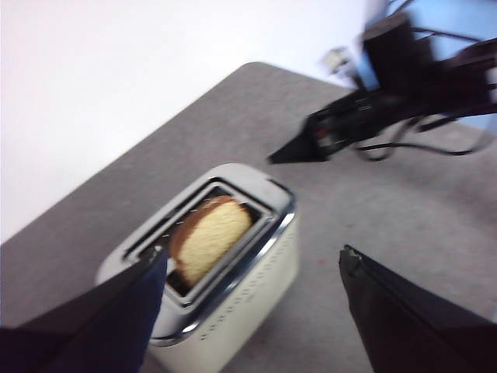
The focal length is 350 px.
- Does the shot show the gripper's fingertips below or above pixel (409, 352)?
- Above.
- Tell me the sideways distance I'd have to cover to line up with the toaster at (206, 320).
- Left: 51 millimeters.
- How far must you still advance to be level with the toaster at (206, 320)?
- 187 millimeters.
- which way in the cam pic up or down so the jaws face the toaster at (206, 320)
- Down.
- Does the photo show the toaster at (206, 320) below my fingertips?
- Yes.
